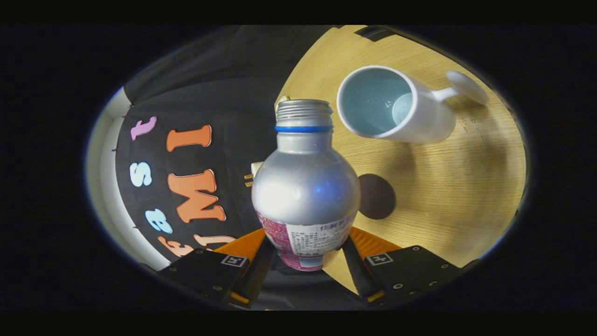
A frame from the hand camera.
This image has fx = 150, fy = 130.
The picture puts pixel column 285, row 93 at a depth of 17.6 inches.
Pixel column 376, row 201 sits 8.2 inches from the camera.
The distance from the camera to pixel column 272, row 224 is 3.3 inches.
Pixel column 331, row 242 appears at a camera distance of 3.6 inches.
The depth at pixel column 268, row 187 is 3.1 inches.
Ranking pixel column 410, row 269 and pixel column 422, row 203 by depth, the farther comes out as pixel column 422, row 203.
